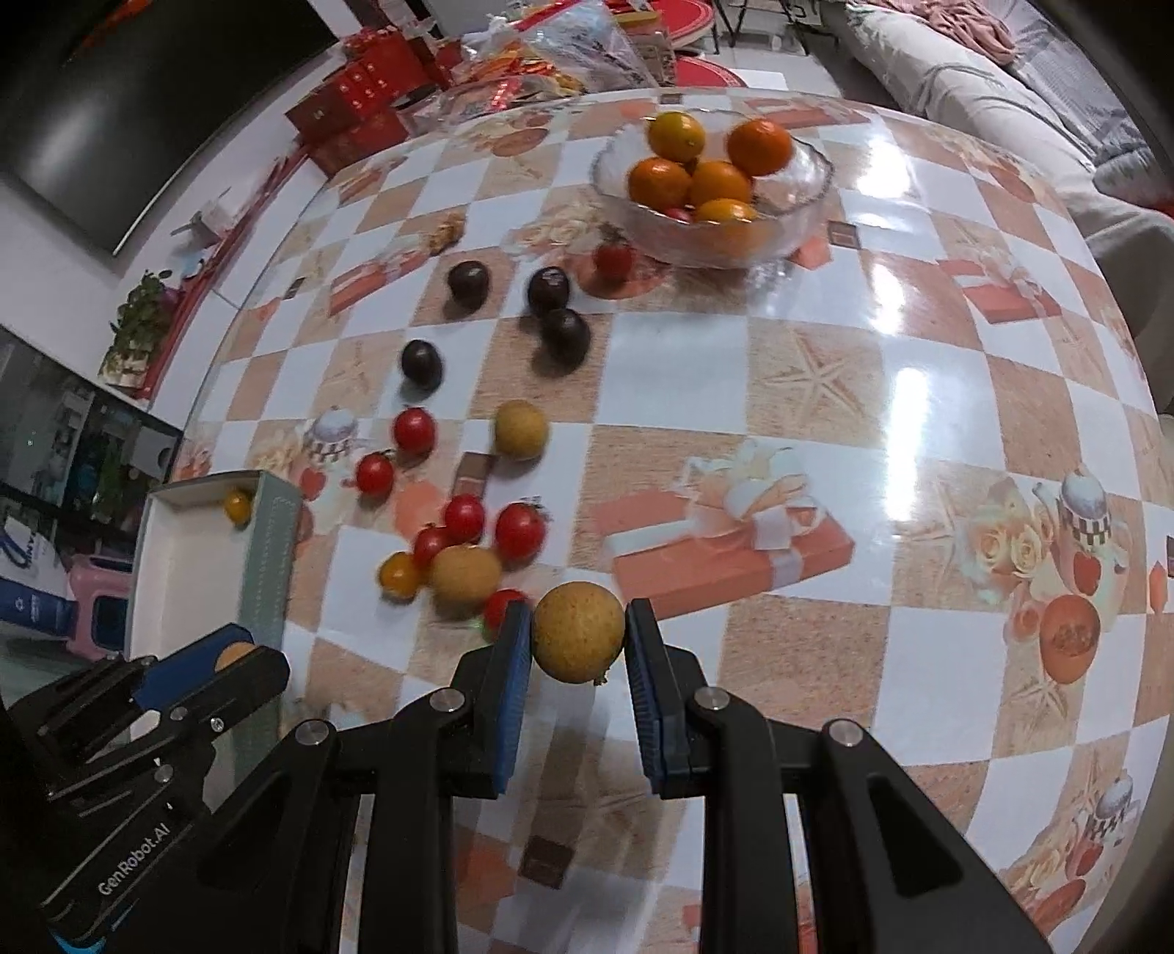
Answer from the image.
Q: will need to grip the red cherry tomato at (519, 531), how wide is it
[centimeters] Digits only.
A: 2.0
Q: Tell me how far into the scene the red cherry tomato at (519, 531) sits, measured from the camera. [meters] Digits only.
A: 0.175
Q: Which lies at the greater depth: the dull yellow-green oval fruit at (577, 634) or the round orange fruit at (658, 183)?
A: round orange fruit
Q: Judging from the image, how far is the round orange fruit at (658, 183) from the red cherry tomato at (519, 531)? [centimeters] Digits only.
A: 19.5
